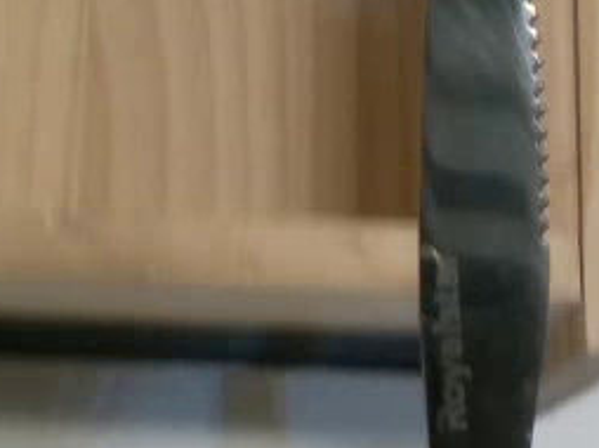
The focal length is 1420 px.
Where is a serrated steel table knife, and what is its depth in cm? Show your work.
Pixel: (484, 269)
Opposite edges: (423, 195), (543, 195)
Size in the image = 543 - 423 = 120 px
Physical size ≈ 1.4 cm
Distance from the camera = focal length × physical size / size in the image = 1420 × 1.4 / 120 = 16.6 cm
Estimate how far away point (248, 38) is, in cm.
42.7
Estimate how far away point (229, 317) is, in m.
0.343
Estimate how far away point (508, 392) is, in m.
0.173
